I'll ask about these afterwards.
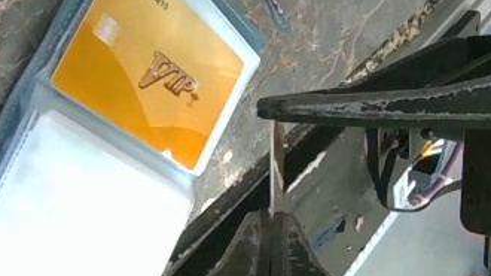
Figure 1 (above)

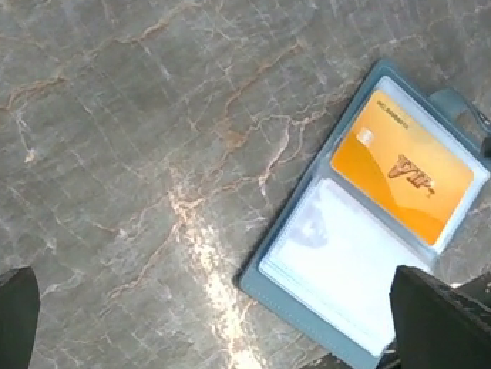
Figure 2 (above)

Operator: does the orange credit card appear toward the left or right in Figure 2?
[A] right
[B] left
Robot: A
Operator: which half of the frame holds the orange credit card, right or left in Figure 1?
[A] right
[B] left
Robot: B
